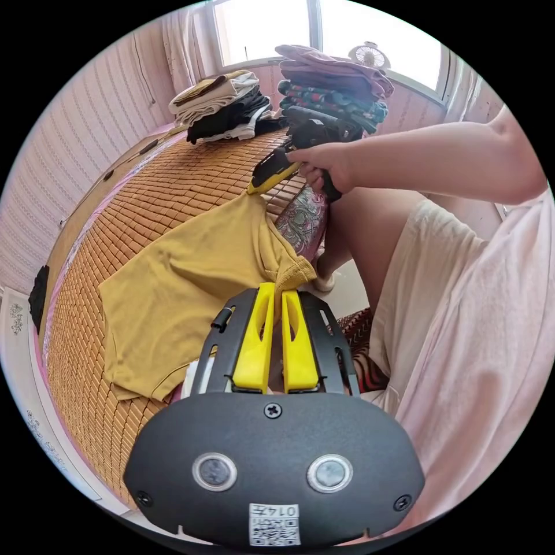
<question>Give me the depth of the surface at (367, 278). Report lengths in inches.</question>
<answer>9.9 inches</answer>
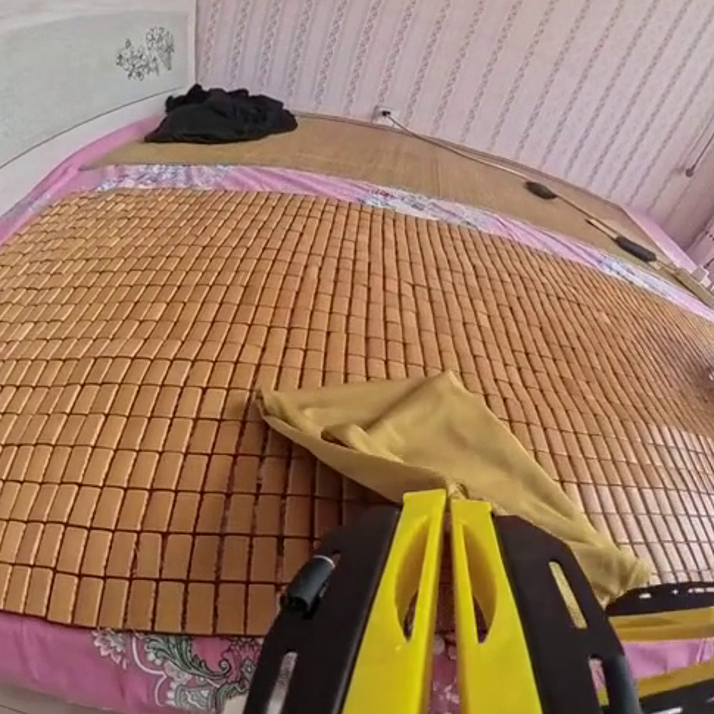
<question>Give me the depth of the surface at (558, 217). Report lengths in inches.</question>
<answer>47.9 inches</answer>
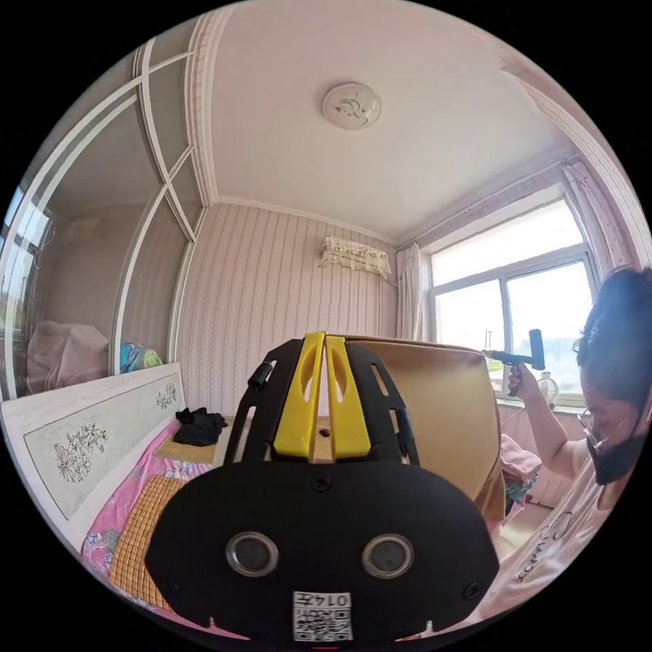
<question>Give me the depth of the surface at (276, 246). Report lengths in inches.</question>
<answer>77.9 inches</answer>
